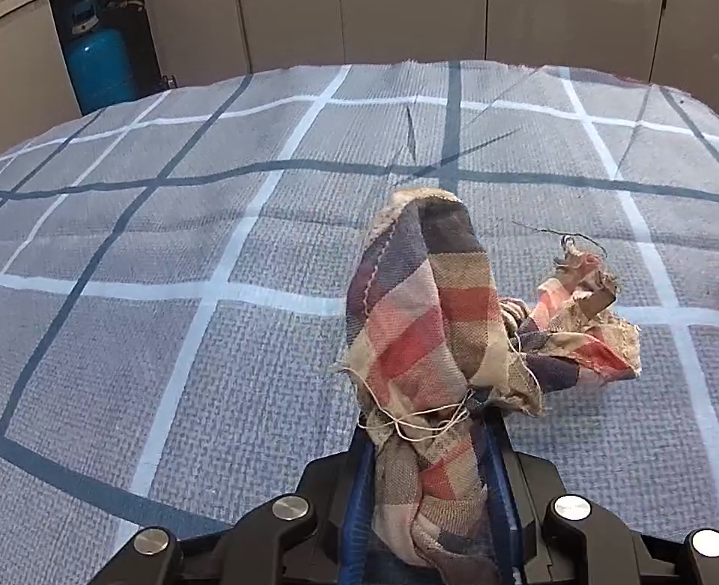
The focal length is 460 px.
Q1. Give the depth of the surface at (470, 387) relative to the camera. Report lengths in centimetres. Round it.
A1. 10 centimetres, roughly.

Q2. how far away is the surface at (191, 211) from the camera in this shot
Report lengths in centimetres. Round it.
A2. That's 27 centimetres.

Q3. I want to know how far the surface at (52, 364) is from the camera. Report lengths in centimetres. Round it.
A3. Estimated at 20 centimetres.

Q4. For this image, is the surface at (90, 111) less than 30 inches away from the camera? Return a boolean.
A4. false

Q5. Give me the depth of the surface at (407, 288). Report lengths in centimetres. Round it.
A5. It's 10 centimetres away.

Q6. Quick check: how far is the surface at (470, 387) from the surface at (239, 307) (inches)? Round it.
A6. Straight line: 5 inches.

